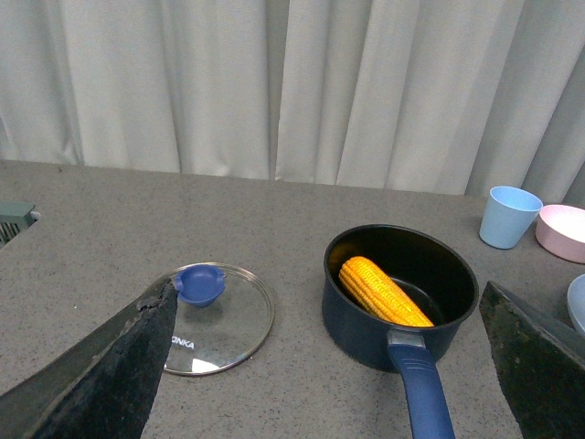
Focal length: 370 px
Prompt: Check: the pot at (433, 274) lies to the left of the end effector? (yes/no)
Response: no

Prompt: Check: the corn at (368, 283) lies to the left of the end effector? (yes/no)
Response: no

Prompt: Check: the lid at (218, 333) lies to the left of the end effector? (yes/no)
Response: yes

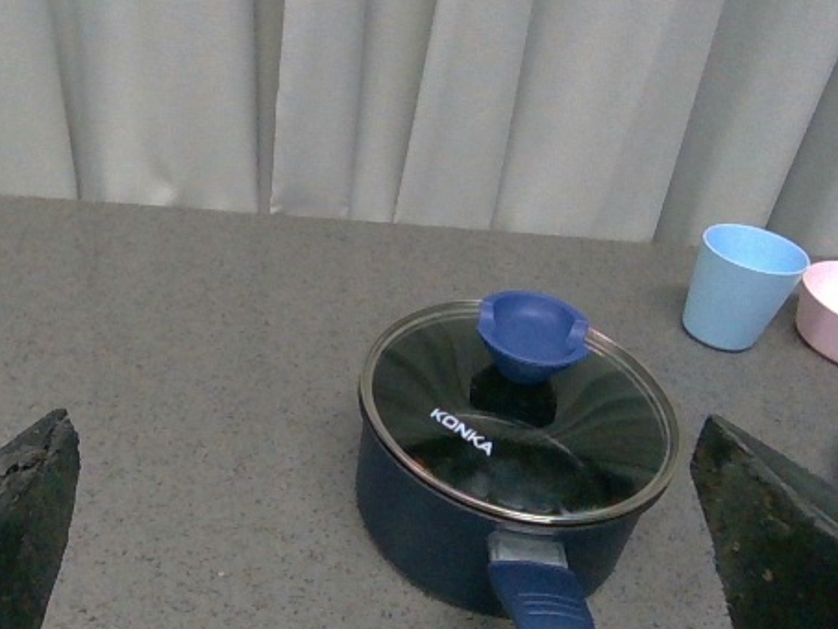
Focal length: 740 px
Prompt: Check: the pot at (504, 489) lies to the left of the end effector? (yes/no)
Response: no

